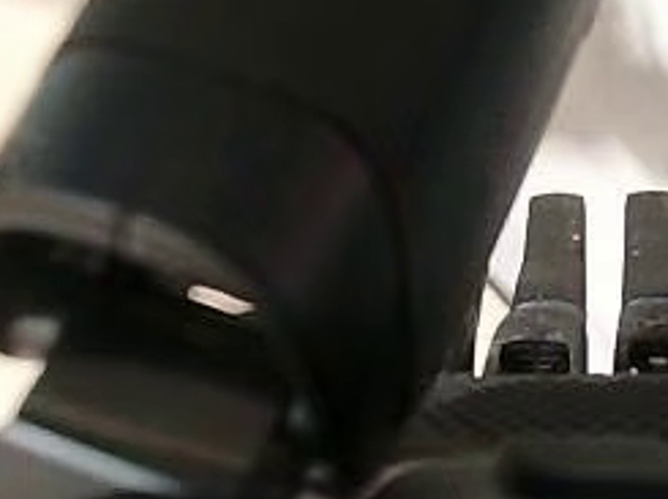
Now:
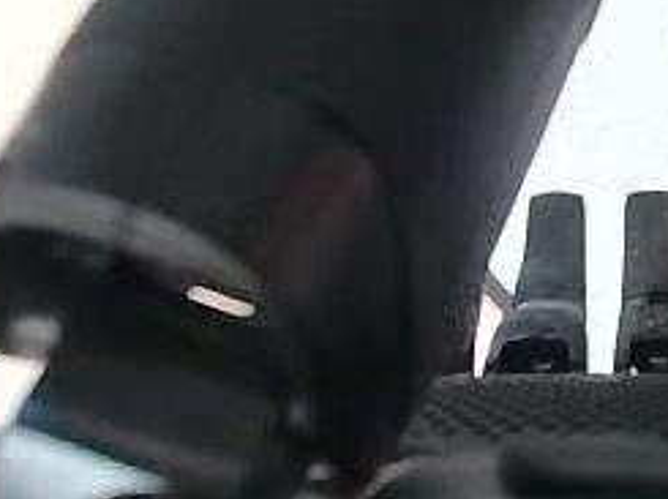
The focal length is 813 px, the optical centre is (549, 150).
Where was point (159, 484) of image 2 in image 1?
on the gripper
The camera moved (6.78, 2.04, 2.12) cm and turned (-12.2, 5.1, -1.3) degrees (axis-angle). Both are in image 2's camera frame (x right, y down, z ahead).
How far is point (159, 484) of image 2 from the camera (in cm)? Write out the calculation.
Same point in image 1: it moves with the camera, so can't triangulate
Estimated depth ~ 5.0 cm
